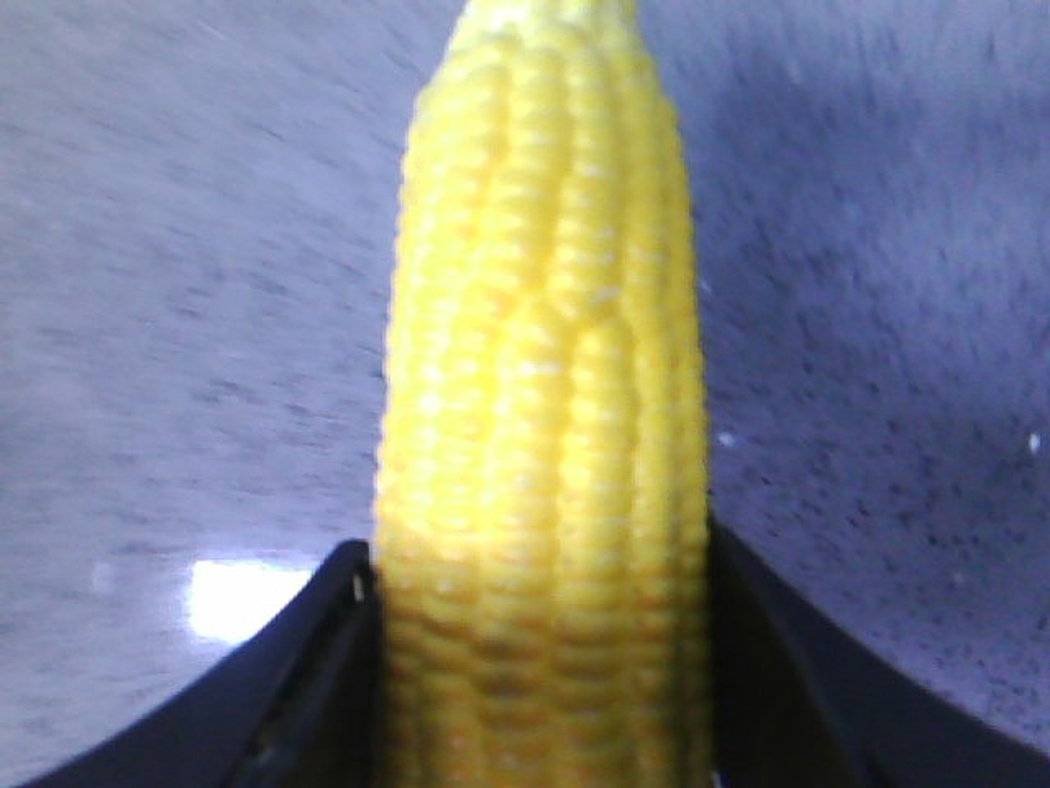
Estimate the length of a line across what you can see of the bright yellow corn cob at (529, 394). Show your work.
True span ≈ 3.8 cm
Opposite edges: (389, 396), (699, 392)
Span in pixels = √((699 - 389)² + (396 - 392)²) = 310 px
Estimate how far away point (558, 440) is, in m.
0.088
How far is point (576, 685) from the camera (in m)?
0.084
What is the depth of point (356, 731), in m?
0.069
